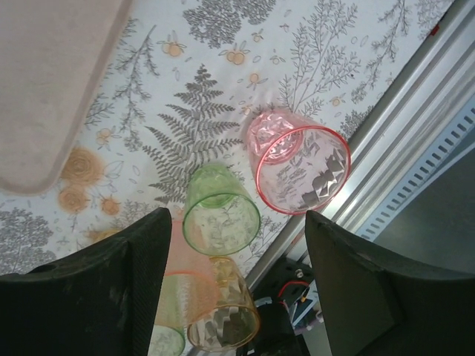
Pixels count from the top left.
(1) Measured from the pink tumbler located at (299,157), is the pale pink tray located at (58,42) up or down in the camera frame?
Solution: Up.
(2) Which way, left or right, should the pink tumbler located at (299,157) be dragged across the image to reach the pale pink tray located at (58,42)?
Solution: Left.
